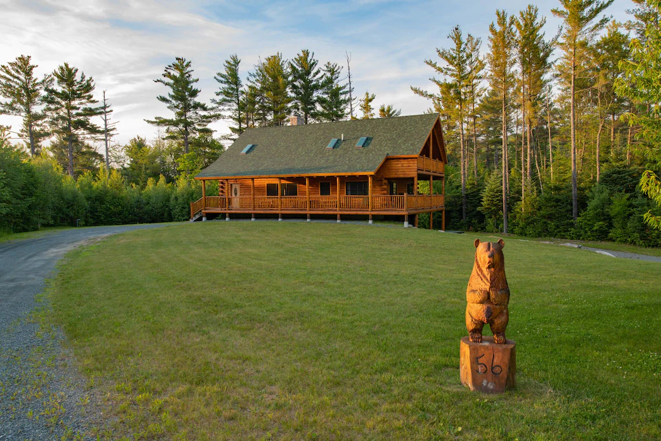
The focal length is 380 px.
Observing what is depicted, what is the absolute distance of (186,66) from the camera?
4041 centimetres

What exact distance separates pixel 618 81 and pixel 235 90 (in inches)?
1608

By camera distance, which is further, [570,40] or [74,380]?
[570,40]

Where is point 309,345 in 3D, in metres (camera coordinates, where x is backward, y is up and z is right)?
(-5.47, -1.80, -0.30)

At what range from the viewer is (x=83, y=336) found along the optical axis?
594cm

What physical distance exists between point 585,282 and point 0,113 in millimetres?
47477

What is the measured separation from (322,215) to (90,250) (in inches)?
534

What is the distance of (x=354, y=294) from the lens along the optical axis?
8.23m

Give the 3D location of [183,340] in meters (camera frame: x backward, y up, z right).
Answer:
(-5.70, -1.80, -2.21)

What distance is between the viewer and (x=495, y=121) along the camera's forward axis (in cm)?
4456

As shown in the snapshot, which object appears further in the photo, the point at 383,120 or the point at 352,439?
the point at 383,120

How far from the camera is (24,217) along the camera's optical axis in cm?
2172

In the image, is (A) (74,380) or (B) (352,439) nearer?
(B) (352,439)

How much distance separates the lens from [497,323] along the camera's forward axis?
4031 mm

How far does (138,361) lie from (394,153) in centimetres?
1975

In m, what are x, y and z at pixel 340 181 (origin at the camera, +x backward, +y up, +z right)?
(-24.75, 2.52, 0.65)

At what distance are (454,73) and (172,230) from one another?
25.4m

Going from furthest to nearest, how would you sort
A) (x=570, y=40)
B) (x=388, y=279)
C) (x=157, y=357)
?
1. (x=570, y=40)
2. (x=388, y=279)
3. (x=157, y=357)

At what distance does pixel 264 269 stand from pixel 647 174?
28.3ft

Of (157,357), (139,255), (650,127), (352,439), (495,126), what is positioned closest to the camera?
(352,439)

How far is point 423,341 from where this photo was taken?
18.3 feet

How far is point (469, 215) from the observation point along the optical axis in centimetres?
3198

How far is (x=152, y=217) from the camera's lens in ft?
102
